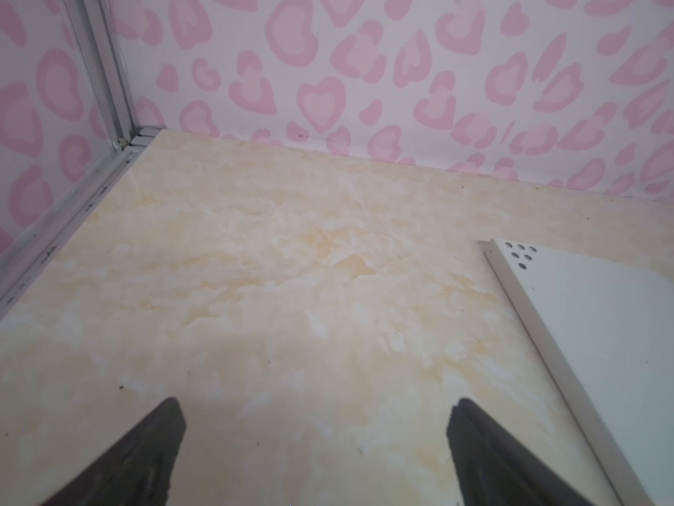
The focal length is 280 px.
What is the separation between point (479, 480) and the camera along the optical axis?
84mm

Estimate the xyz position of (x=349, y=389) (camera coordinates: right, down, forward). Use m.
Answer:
(0.007, 0.090, 0.201)

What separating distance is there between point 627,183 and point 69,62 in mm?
895

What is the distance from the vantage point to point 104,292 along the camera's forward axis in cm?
20.8

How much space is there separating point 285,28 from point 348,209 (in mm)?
237

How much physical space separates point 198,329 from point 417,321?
0.182 m

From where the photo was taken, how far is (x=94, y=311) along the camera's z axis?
196 millimetres

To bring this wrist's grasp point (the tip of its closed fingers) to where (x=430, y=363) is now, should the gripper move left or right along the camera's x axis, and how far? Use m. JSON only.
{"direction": "right", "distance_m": 0.081}

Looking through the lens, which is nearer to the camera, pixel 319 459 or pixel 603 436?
pixel 319 459

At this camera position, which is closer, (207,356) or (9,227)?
(207,356)

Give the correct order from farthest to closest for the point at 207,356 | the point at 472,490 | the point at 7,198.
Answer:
the point at 7,198
the point at 207,356
the point at 472,490

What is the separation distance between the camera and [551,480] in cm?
6.5

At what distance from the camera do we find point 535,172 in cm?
53.7

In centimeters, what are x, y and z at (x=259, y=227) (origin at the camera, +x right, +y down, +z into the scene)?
(-8.4, -2.5, 29.4)

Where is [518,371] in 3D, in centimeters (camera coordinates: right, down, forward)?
(14.8, 9.1, 24.5)

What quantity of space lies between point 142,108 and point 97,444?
42.9 cm

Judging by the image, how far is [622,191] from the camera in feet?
1.904

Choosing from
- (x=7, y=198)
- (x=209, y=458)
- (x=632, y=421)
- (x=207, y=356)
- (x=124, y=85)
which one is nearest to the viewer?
(x=209, y=458)

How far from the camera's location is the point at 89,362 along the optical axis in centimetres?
17.4

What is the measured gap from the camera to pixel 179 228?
269 mm

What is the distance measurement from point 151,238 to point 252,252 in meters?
0.095

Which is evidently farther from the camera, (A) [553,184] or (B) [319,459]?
(A) [553,184]

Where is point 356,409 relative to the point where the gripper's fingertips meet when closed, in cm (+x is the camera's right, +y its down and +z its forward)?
(2.1, 4.8, 9.9)

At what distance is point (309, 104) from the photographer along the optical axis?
0.424 m

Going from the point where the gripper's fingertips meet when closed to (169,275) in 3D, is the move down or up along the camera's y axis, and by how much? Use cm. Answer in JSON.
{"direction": "up", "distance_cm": 3.3}

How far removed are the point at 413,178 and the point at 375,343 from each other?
0.279 m

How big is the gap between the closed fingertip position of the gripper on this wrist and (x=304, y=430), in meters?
0.099
